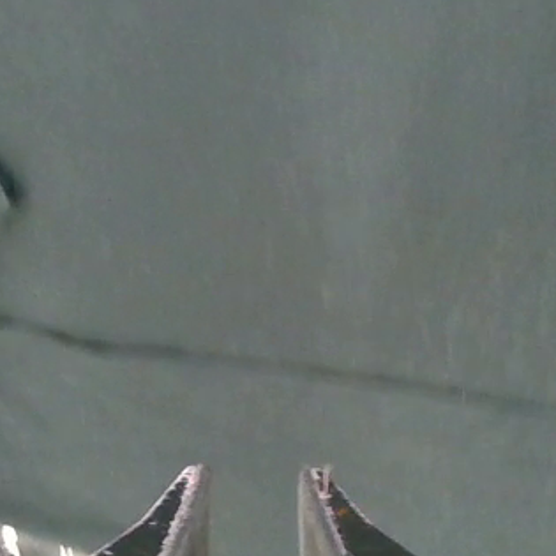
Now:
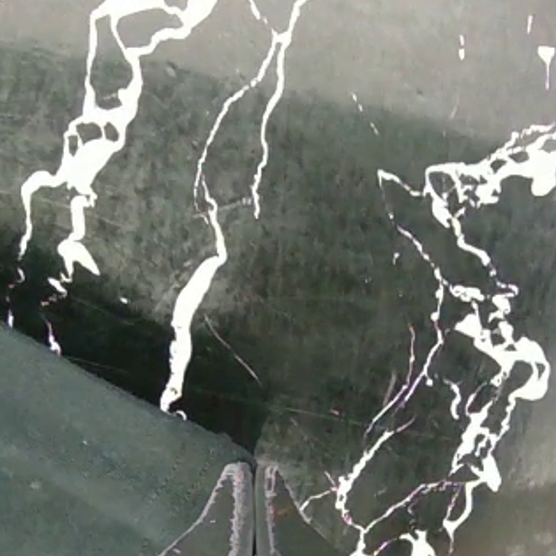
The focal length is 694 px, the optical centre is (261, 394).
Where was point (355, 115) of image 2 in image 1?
out of view
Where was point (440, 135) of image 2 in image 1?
out of view
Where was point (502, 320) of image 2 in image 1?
out of view
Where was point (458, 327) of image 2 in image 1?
out of view
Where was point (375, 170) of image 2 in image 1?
out of view
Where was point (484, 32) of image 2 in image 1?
out of view
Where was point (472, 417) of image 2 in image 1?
out of view
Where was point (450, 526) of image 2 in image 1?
out of view
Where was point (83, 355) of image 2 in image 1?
out of view
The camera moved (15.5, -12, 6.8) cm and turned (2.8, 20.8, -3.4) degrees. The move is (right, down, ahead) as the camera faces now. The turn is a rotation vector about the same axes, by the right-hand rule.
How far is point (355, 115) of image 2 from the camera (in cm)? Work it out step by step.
Same point in image 1: out of view, so can't triangulate
Depth by eye ~ 19.0 cm
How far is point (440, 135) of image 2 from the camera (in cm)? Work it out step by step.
Same point in image 1: out of view, so can't triangulate
Depth by eye ~ 18.9 cm
